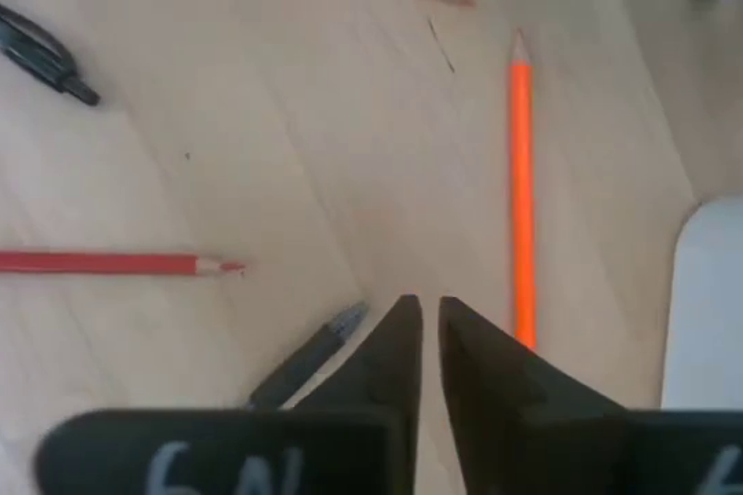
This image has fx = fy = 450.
If the orange pencil near column 520, row 66 is towed to the left on screen, is it being pulled toward the black pen near column 3, row 28? -> Yes
From the camera's view, is it untrue that the orange pencil near column 520, row 66 is not to the left of the black pen near column 3, row 28? -> No
